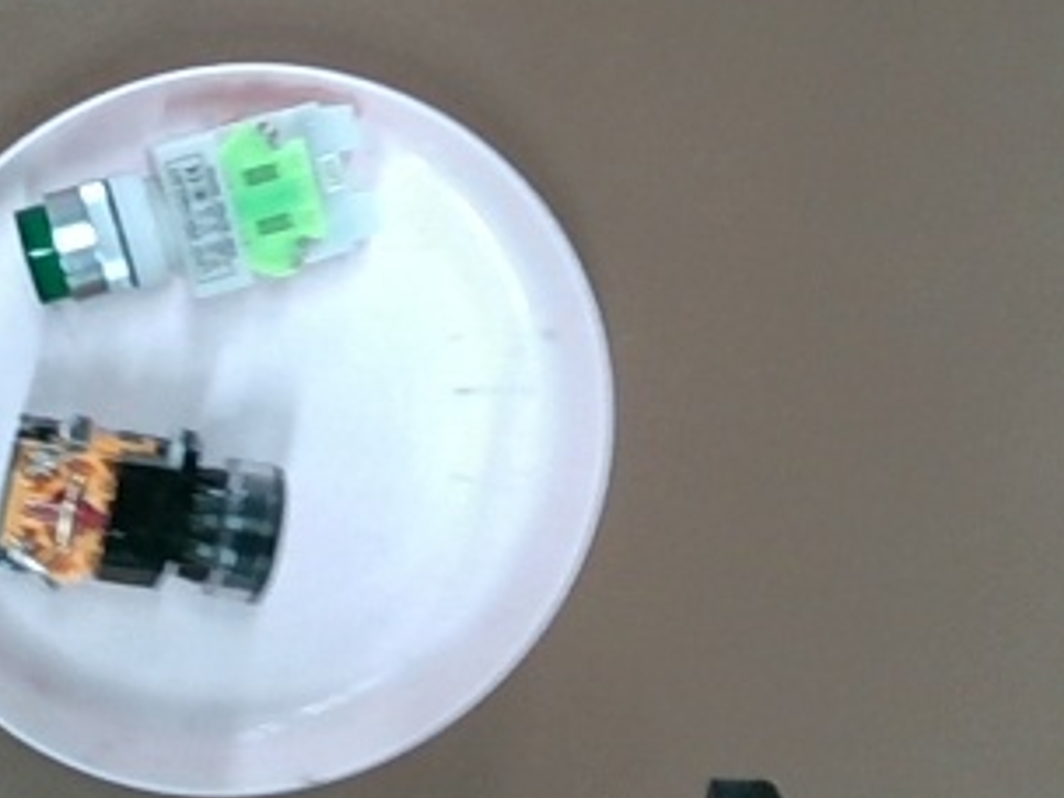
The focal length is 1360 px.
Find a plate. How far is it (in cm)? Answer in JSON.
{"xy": [456, 397], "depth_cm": 36.0}
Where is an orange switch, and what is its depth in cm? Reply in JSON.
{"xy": [145, 509], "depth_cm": 31.6}
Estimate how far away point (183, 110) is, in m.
0.318
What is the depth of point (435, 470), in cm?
36.2
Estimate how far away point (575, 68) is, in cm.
35.6
